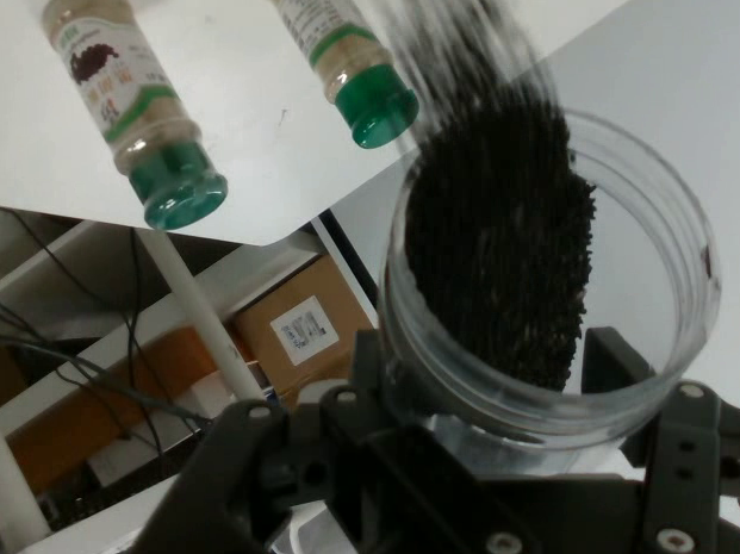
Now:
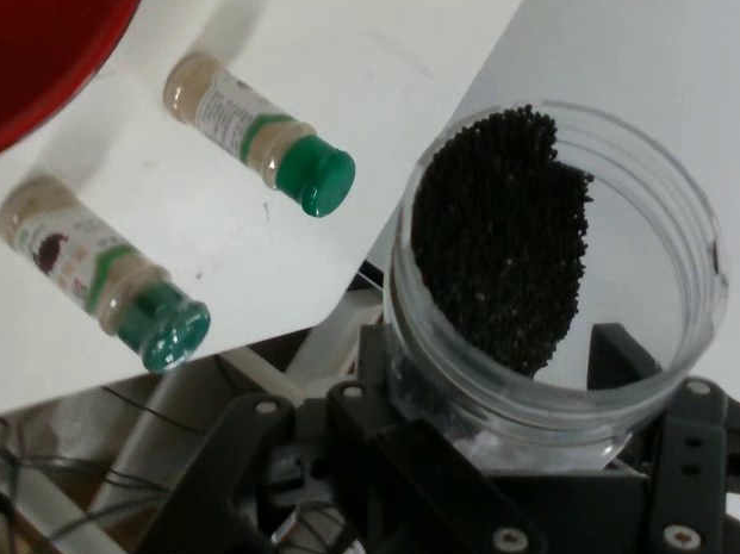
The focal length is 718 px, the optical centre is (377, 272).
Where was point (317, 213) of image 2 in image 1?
[362, 143]
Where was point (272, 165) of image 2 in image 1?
[342, 78]
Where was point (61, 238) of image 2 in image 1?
[110, 53]
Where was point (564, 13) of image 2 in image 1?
[611, 59]
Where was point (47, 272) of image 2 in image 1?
[80, 79]
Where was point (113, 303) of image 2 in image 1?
[140, 142]
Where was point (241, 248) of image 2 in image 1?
[243, 141]
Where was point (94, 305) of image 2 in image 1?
[118, 135]
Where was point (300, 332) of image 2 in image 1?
[233, 245]
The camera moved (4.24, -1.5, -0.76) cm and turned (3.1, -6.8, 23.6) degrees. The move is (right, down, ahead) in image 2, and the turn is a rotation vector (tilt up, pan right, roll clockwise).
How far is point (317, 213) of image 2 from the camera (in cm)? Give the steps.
Match in image 1: (362, 143)
Lens distortion: small
With the camera's turn undone = (362, 143) rotated by (-3.1, 6.8, -23.6) degrees = (403, 181)
Parallax in x = 403 − 317 = 86 px
Pixels from centre = 403 − 377 = 26 px
Depth = (focal length × move right − pixels from centre × move ahead) ÷ parallax = (718 × 4.24 − 26 × (-0.76)) ÷ 86 = (3044.32 − (-19.76)) ÷ 86 = 3064.08 ÷ 86 = 35.6 cm
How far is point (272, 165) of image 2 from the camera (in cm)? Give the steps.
Match in image 1: (342, 78)
Lens distortion: small
With the camera's turn undone = (342, 78) rotated by (-3.1, 6.8, -23.6) degrees = (359, 131)
Parallax in x = 359 − 272 = 87 px
Pixels from centre = 359 − 377 = -18 px
Depth = (focal length × move right − pixels from centre × move ahead) ÷ parallax = (718 × 4.24 − (-18) × (-0.76)) ÷ 87 = (3044.32 − 13.68) ÷ 87 = 3030.64 ÷ 87 = 34.8 cm
